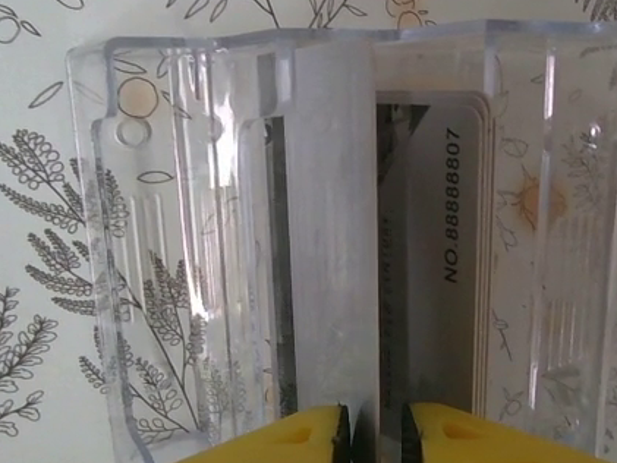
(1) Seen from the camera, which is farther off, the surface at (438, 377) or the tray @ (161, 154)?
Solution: the tray @ (161, 154)
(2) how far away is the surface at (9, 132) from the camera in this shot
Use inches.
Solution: 5 inches
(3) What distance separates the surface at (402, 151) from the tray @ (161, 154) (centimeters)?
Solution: 7 centimeters
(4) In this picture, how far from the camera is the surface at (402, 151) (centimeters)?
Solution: 10 centimeters
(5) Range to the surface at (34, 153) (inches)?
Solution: 5 inches
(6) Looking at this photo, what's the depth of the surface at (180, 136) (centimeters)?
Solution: 14 centimeters
